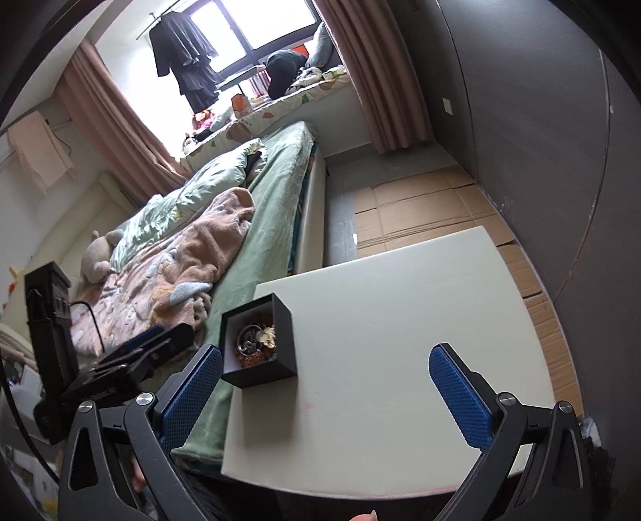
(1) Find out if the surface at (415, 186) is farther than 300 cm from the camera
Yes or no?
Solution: no
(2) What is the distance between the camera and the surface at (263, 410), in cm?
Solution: I'd say 30.9 cm.
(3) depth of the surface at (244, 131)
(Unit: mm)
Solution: Its depth is about 1527 mm.
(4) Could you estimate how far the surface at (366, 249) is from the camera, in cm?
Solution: Close to 107.6 cm.
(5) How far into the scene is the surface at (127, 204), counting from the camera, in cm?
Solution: Its depth is about 182.7 cm.
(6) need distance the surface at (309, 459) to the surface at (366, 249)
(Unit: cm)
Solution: About 92.6 cm.
